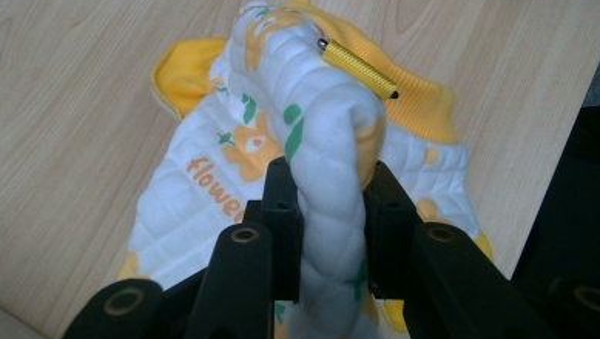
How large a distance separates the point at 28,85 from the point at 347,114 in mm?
276

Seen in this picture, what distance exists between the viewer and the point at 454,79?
236mm

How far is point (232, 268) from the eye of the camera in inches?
2.45

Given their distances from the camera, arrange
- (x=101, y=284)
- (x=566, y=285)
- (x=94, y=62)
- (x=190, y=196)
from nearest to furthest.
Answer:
(x=566, y=285) → (x=190, y=196) → (x=101, y=284) → (x=94, y=62)

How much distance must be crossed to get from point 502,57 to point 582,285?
0.22 metres

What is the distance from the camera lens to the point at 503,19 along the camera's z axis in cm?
24.1

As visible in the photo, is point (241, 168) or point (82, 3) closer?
point (241, 168)

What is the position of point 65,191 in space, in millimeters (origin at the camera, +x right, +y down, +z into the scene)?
(-167, 16, 232)

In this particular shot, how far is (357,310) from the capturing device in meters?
0.08

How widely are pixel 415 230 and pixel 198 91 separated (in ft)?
0.47

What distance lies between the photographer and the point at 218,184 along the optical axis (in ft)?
0.40

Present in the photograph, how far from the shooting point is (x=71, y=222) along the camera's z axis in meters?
0.23

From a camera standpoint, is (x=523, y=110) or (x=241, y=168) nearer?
(x=241, y=168)

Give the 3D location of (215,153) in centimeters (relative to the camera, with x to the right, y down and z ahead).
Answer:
(-3.4, -0.7, 13.3)

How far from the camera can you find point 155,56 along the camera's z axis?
0.24 meters

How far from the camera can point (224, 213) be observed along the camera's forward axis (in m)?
0.11

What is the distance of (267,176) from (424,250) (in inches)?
1.77

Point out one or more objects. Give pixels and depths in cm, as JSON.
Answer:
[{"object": "garment", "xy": [326, 171], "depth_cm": 7.8}]
